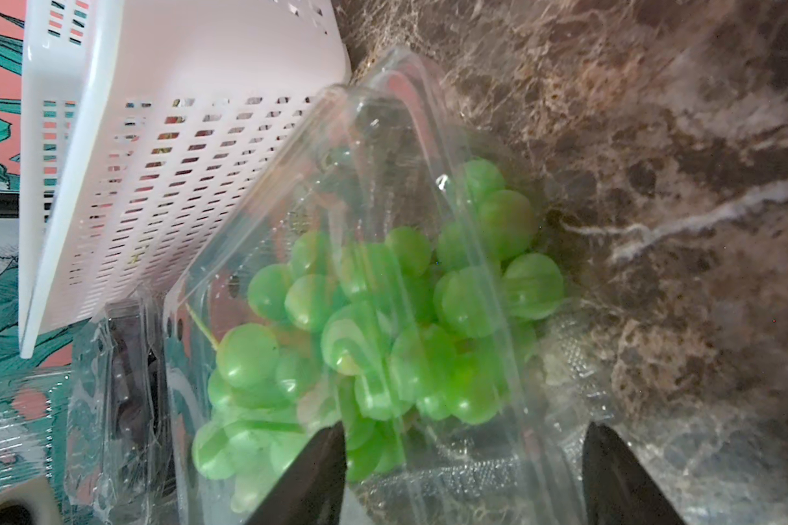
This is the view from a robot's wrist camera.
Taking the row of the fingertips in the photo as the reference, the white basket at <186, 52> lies above it.
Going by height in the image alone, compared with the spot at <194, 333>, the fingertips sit lower.
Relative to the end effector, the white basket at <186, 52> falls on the left.
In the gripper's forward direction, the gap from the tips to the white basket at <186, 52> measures 8.7 centimetres.
